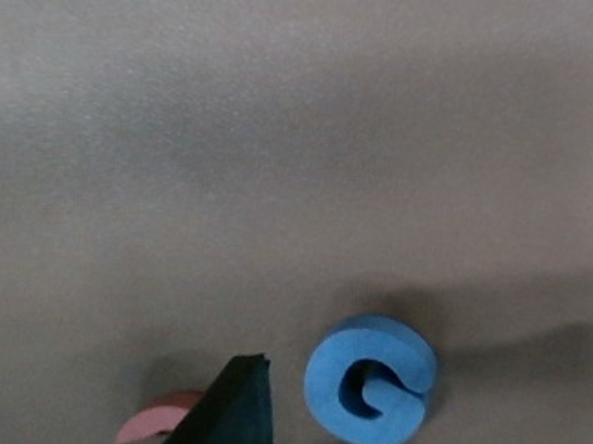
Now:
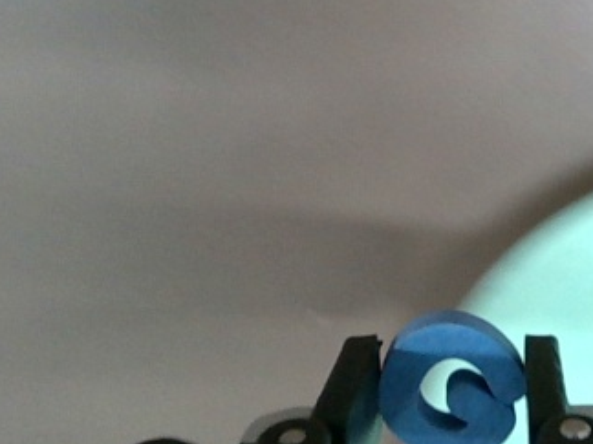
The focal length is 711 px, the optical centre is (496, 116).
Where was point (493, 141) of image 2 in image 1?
out of view
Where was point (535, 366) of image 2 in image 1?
on the gripper
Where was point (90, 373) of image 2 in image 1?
out of view
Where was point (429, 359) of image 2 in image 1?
moved
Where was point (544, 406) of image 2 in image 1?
on the gripper
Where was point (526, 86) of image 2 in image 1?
out of view
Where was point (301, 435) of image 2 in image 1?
on the gripper
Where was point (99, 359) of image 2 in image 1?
out of view
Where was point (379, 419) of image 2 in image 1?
on the gripper
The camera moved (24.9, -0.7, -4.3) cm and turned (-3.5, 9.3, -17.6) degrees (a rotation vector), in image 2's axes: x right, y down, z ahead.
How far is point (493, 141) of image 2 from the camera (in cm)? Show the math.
In image 1: out of view, so can't triangulate
Depth ≈ 21.6 cm
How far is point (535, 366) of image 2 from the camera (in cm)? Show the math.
In image 1: it moves with the camera, so can't triangulate
Depth ≈ 14.1 cm
